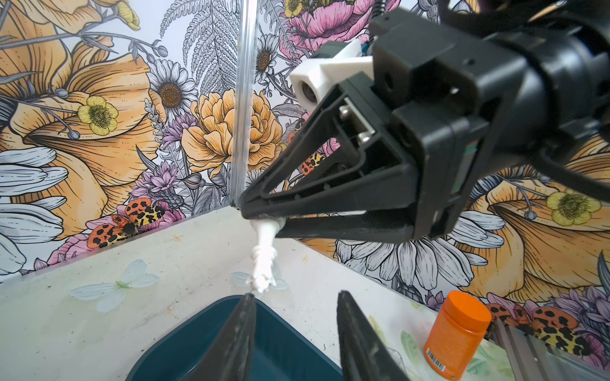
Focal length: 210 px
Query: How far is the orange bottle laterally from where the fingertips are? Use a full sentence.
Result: To be in line with the orange bottle, the fingertips should slide 0.226 metres right.
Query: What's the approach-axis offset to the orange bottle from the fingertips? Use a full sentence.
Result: Moving straight along its axis, the tool tip reaches the level of the orange bottle after 0.116 metres.
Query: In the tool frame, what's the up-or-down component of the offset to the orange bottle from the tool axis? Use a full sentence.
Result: From the hand camera's perspective, the orange bottle is offset from the gripper centerline by 0.199 metres down.
